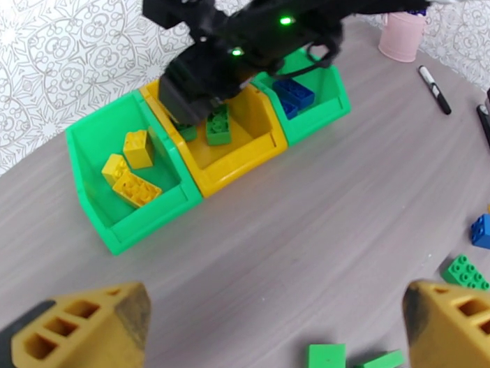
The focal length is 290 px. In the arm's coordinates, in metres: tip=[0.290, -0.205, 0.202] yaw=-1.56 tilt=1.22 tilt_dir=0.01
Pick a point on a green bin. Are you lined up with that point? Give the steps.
Green bin: pixel (327, 109)
Where the gripper would land, going straight down: (270, 351)
Error right in the picture ≈ 0.077 m
Error up in the picture ≈ 0.289 m
Picture right, in the arm's axes = (cos(yaw), sin(yaw)) = (cos(-1.56), sin(-1.56)) = (0.011, -1.000)
Picture up, in the arm's axes = (-sin(yaw), cos(yaw)) = (1.000, 0.011)
Move = error right * picture right + error up * picture up = 0.077 * (0.011, -1.000) + 0.289 * (1.000, 0.011) = (0.290, -0.074) m
Goal = tip + move = (0.290, -0.205) + (0.290, -0.074) = (0.580, -0.279) m
Length of the move = sqrt(0.290^2 + (-0.074)^2) = 0.299 m
Lined up (within 0.02 m)? 0.299 >= 0.02, so no
